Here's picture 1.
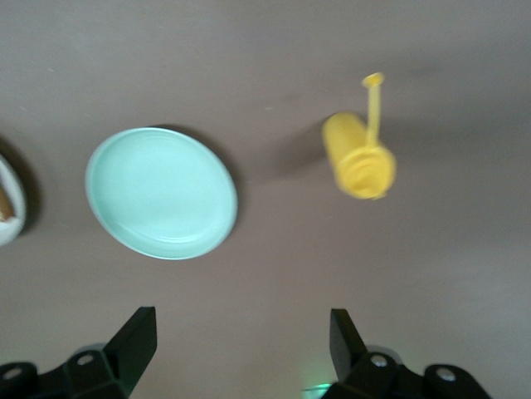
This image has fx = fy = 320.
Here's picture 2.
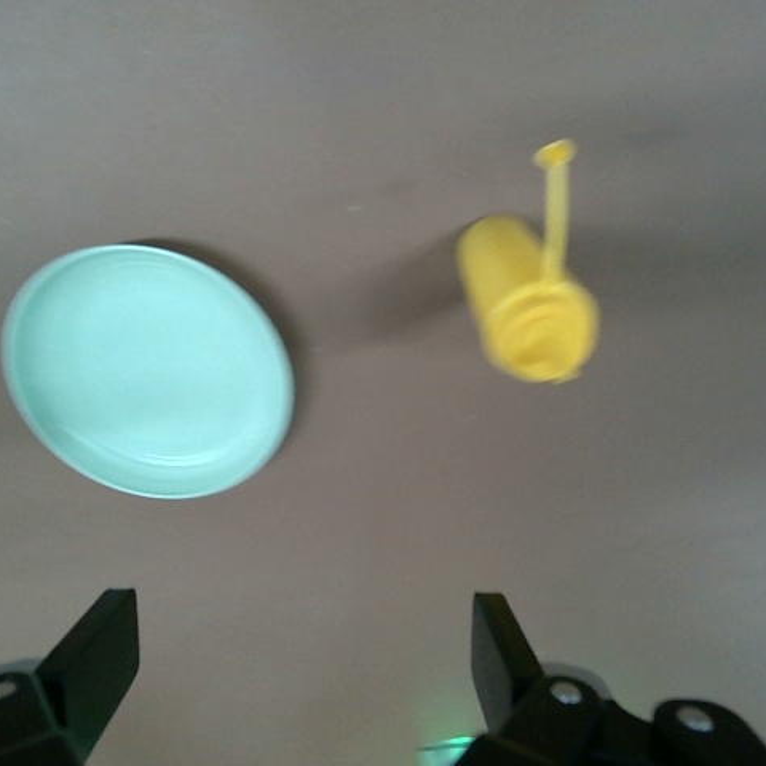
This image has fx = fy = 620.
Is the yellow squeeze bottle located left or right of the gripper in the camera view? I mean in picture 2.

Right.

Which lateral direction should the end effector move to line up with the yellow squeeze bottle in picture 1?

Right.

